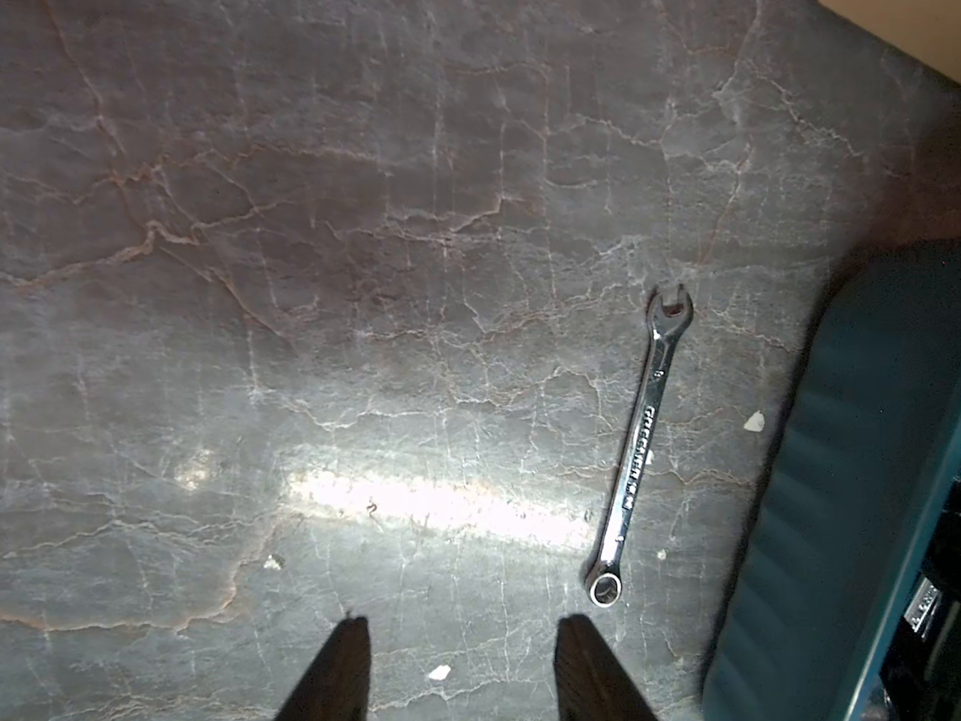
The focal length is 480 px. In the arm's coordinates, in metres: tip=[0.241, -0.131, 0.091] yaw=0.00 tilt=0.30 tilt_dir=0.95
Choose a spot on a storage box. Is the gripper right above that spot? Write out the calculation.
Storage box: pixel (857, 462)
Where the gripper would land: (423, 463)
Offset right in the picture ≈ 0.138 m
Offset up in the picture ≈ 0.007 m
Picture right, in the arm's axes = (cos(yaw), sin(yaw)) = (cos(0.00), sin(0.00)) = (1.000, 0.000)
Picture up, in the arm's axes = (-sin(yaw), cos(yaw)) = (0.000, 1.000)
Move = offset right × picture right + offset up × picture up = 0.138 × (1.000, 0.000) + 0.007 × (0.000, 1.000) = (0.138, 0.007) m
New position = tip + move = (0.241, -0.131) + (0.138, 0.007) = (0.379, -0.124) m
Length of the move = √(0.138² + 0.007²) = 0.138 m
Lined up (within 0.02 m)? 0.138 ≥ 0.02, so no
